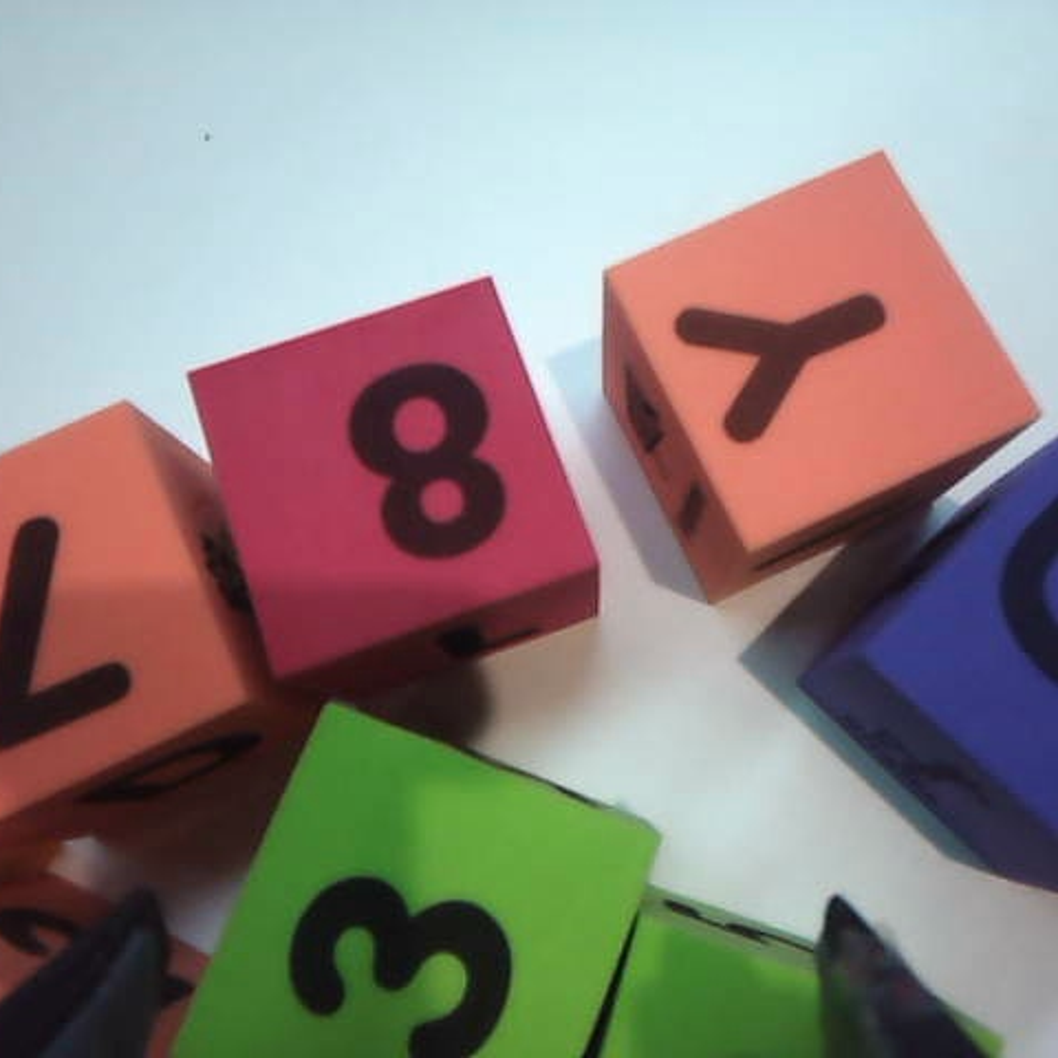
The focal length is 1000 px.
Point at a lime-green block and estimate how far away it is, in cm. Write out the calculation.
Pixel: (437, 904)
Opposite edges: (250, 877), (599, 1006)
Span in pixels = √((599 - 250)² + (1006 - 877)²) = 372 px
Actual span ≈ 5.0 cm
Depth = focal length · actual span / span in pixels = 1000 · 5.0 / 372 = 13.4 cm
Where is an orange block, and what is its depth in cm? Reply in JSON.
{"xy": [810, 375], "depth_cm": 15.2}
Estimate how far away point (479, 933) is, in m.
0.13
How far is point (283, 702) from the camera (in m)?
0.15
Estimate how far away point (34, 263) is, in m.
0.21
